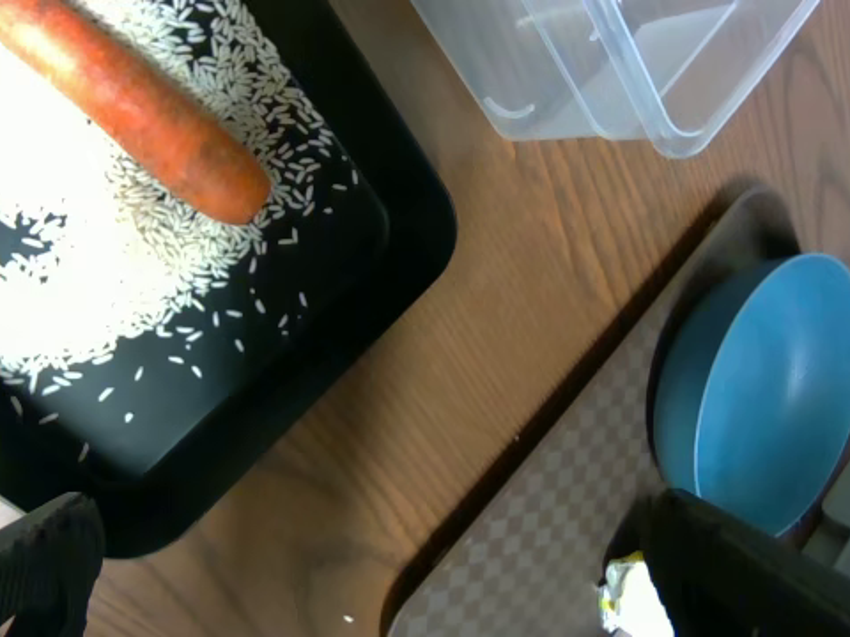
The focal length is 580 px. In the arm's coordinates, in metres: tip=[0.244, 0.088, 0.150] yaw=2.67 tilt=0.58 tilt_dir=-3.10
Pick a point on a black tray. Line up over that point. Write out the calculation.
Black tray: pixel (167, 460)
Going straight down, the gripper lands at: (179, 340)
Offset right in the picture ≈ -0.007 m
Offset up in the picture ≈ -0.050 m
Picture right, in the arm's axes = (cos(yaw), sin(yaw)) = (cos(2.67), sin(2.67)) = (-0.891, 0.454)
Picture up, in the arm's axes = (-sin(yaw), cos(yaw)) = (-0.454, -0.891)
Move = offset right · picture right + offset up · picture up = -0.007 · (-0.891, 0.454) + (-0.050) · (-0.454, -0.891) = (0.029, 0.041) m
Target = tip + move = (0.244, 0.088) + (0.029, 0.041) = (0.273, 0.129) m
Distance to move = √(0.029² + 0.041²) = 0.050 m
Lined up already (within 0.02 m)? 0.050 ≥ 0.02, so no
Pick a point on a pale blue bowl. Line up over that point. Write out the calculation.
Pale blue bowl: pixel (757, 399)
Going straight down, the gripper lands at: (179, 340)
Offset right in the picture ≈ 0.413 m
Offset up in the picture ≈ -0.083 m
Picture right, in the arm's axes = (cos(yaw), sin(yaw)) = (cos(2.67), sin(2.67)) = (-0.891, 0.454)
Picture up, in the arm's axes = (-sin(yaw), cos(yaw)) = (-0.454, -0.891)
Move = offset right · picture right + offset up · picture up = 0.413 · (-0.891, 0.454) + (-0.083) · (-0.454, -0.891) = (-0.330, 0.261) m
Target = tip + move = (0.244, 0.088) + (-0.330, 0.261) = (-0.086, 0.349) m
Distance to move = √((-0.330)² + 0.261²) = 0.421 m
Lined up already (within 0.02 m)? 0.421 ≥ 0.02, so no
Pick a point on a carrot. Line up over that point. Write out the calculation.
Carrot: pixel (160, 124)
Going straight down, the gripper lands at: (179, 340)
Offset right in the picture ≈ -0.007 m
Offset up in the picture ≈ 0.078 m
Picture right, in the arm's axes = (cos(yaw), sin(yaw)) = (cos(2.67), sin(2.67)) = (-0.891, 0.454)
Picture up, in the arm's axes = (-sin(yaw), cos(yaw)) = (-0.454, -0.891)
Move = offset right · picture right + offset up · picture up = -0.007 · (-0.891, 0.454) + 0.078 · (-0.454, -0.891) = (-0.029, -0.073) m
Target = tip + move = (0.244, 0.088) + (-0.029, -0.073) = (0.215, 0.015) m
Distance to move = √((-0.029)² + (-0.073)²) = 0.079 m
Lined up already (within 0.02 m)? 0.079 ≥ 0.02, so no
